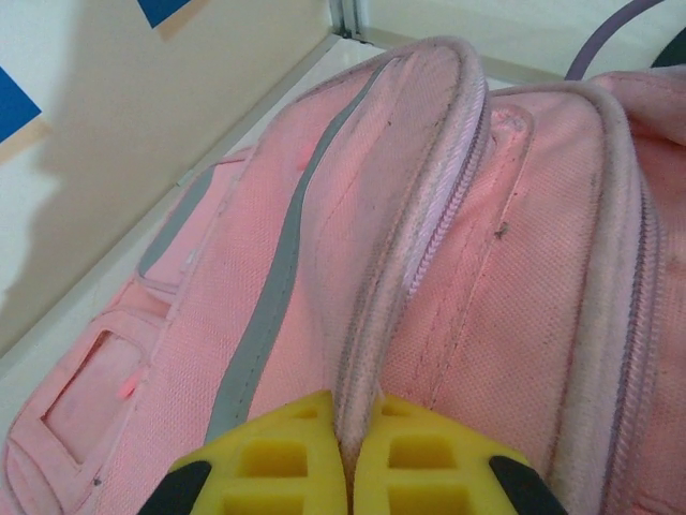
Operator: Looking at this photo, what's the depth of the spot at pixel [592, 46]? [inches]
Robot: Around 17.8 in.
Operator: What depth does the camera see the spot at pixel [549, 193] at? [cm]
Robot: The spot at pixel [549, 193] sits about 10.6 cm away.
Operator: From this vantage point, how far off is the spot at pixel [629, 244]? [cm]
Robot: Approximately 9.1 cm.
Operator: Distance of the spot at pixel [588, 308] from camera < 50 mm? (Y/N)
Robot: N
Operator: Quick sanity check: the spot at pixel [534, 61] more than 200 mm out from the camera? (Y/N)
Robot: Y
